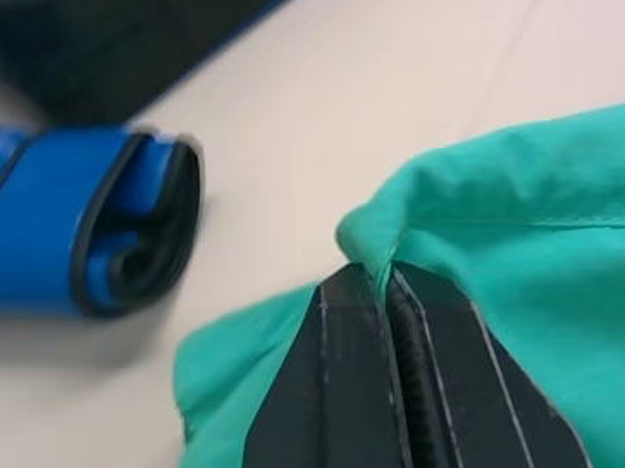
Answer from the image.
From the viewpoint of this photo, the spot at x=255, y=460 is 6 centimeters away.
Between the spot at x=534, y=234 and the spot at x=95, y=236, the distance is 24 centimeters.
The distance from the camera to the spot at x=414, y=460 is 6 centimeters.
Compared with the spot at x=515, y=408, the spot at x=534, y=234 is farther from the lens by 5 centimeters.
